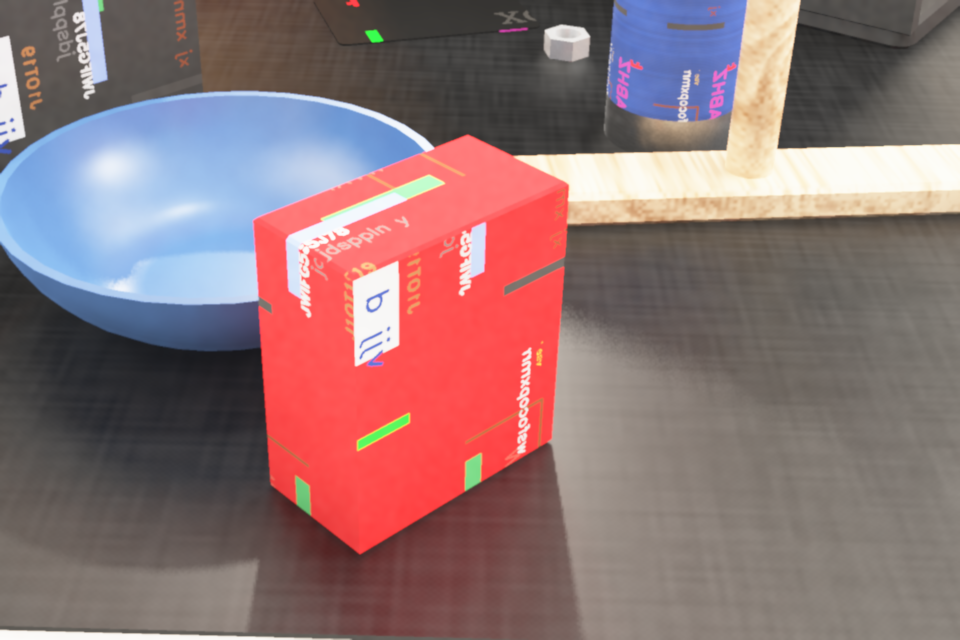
The distance between the lens and the box near x=410, y=334 is 11.6 inches.
The nut near x=566, y=43 lies at roughly 21.8 inches from the camera.
The bowl near x=179, y=205 has a depth from the camera of 17.0 inches.
